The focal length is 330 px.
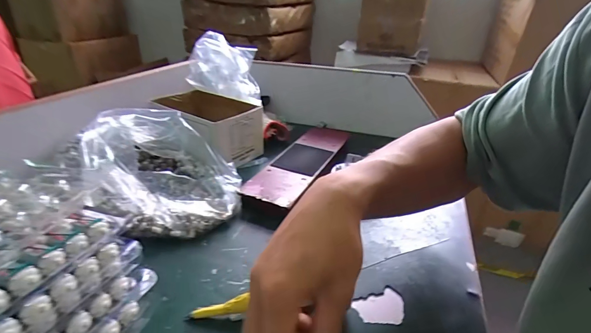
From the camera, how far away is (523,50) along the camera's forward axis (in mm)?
1233

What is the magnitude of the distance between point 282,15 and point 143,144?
1.170 m

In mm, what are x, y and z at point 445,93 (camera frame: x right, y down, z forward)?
(643, -311, 1409)

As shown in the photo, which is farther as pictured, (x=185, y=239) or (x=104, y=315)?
(x=185, y=239)

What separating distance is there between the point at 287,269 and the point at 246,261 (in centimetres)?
15.5

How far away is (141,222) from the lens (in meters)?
0.391

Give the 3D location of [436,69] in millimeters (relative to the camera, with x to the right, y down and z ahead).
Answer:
(609, -418, 1416)

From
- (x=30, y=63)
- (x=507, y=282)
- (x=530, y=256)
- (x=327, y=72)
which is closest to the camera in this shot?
(x=327, y=72)

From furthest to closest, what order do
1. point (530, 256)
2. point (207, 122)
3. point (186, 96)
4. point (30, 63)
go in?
1. point (30, 63)
2. point (530, 256)
3. point (186, 96)
4. point (207, 122)

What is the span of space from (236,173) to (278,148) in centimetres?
17.1

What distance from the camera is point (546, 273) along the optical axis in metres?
0.242

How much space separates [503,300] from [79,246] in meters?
1.398

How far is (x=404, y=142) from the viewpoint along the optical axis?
1.118 ft

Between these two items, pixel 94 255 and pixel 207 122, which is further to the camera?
pixel 207 122

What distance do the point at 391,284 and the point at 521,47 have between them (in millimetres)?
1282

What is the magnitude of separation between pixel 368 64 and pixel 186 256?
1.387 m

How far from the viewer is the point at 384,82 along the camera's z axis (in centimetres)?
78.2

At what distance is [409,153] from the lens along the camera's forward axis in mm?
320

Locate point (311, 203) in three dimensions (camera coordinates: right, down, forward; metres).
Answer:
(0.013, 0.030, 0.265)

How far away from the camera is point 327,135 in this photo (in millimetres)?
665

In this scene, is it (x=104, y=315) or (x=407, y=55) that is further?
(x=407, y=55)

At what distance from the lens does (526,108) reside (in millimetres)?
276

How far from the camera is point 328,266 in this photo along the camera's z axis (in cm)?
23.9
